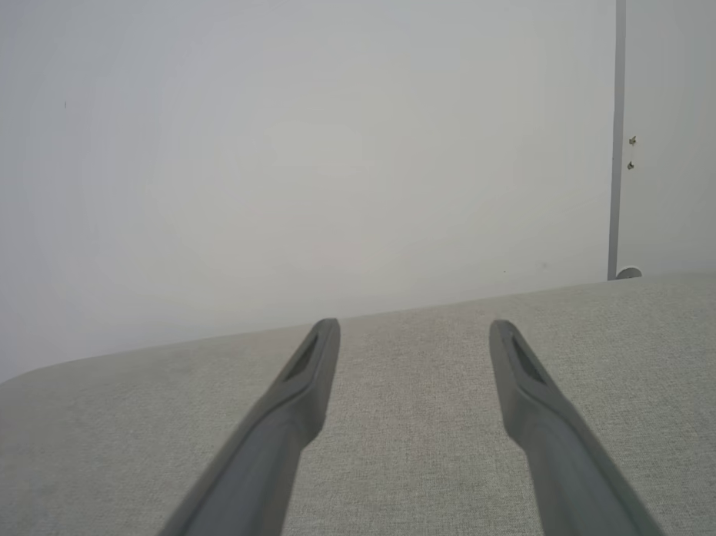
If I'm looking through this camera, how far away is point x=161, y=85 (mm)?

I'd estimate 558 mm.

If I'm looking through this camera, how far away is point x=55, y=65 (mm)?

Looks like 570 mm.

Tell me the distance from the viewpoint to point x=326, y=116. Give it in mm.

About 542 mm from the camera.

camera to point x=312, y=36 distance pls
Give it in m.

Somewhere near 0.50 m.

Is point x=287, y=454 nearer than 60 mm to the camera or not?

no

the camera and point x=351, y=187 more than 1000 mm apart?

no

